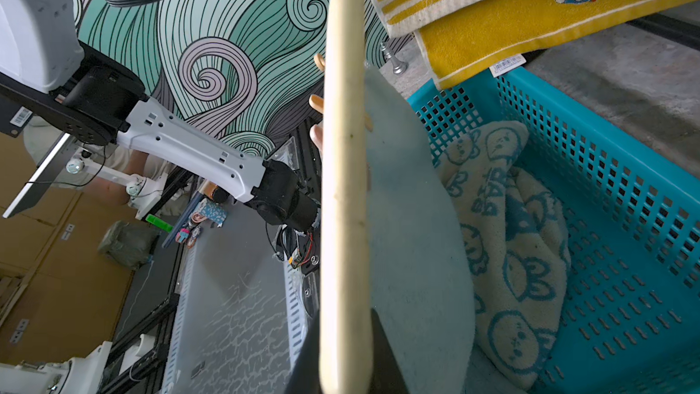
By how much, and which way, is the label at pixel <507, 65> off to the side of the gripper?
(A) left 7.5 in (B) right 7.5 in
B
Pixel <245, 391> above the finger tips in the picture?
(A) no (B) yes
A
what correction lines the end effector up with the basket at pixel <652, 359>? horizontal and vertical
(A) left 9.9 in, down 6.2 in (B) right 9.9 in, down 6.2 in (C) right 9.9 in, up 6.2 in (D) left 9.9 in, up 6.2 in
B
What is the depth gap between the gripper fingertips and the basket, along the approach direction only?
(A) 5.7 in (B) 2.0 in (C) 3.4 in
C
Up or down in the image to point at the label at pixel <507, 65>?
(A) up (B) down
A
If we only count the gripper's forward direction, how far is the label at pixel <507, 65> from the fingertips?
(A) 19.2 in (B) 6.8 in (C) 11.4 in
C
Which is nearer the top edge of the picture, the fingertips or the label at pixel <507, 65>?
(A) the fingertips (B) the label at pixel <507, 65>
B
